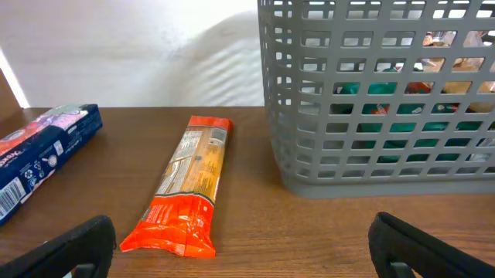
The Euclidean distance from the gripper fingertips to the orange packet is eight inches.
